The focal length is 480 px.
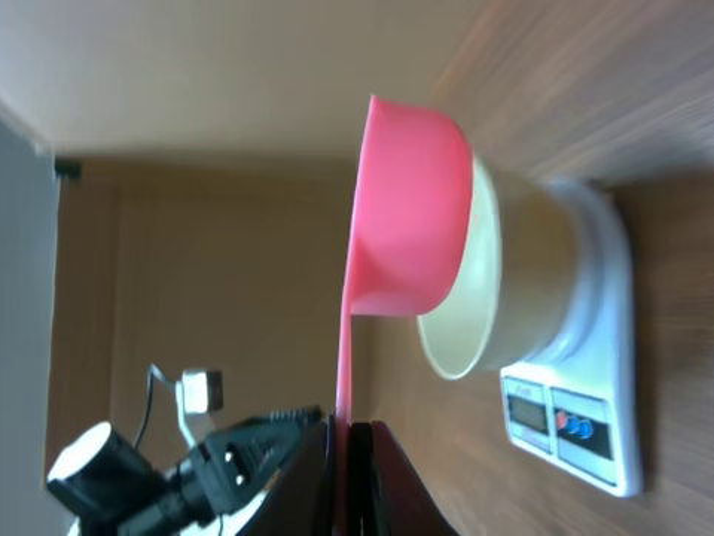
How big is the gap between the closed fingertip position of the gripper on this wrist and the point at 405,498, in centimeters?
3.3

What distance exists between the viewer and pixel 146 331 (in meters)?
1.107

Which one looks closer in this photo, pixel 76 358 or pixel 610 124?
pixel 610 124

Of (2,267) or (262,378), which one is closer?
(262,378)

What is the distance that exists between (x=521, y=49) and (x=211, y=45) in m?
0.424

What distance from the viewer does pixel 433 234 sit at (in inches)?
5.64

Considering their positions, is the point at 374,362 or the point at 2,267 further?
the point at 2,267

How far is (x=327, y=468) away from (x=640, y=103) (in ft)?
1.128

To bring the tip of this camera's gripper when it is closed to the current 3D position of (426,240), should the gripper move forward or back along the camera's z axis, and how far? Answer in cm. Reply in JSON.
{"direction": "forward", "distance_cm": 4.8}

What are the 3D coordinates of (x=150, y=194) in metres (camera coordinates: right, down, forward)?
(-0.481, -0.172, 1.115)

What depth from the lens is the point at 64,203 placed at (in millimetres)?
1090

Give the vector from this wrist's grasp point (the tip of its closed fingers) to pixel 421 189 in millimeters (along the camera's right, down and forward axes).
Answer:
(20, -58, 47)

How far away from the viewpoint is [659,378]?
11.59 inches

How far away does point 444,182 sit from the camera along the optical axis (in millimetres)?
143

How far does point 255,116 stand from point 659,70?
73.4 cm

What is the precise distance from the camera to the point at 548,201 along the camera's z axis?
1.060ft

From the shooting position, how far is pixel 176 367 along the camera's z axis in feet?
3.617

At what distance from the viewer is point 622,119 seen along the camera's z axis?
338mm

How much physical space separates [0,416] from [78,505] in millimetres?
2086

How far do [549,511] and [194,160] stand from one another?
1.041 m

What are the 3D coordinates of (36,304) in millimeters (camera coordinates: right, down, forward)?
(-1367, 155, 2022)

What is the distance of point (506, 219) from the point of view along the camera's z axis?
0.970ft

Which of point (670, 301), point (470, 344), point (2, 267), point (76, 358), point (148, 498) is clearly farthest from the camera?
point (2, 267)

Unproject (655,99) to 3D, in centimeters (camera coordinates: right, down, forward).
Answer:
(19.1, -10.8, 30.8)

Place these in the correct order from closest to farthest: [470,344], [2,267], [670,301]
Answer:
[670,301]
[470,344]
[2,267]

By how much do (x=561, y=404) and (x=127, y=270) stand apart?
1021 millimetres

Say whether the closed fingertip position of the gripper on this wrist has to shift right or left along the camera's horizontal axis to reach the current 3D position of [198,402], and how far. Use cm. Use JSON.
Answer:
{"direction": "left", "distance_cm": 14.6}
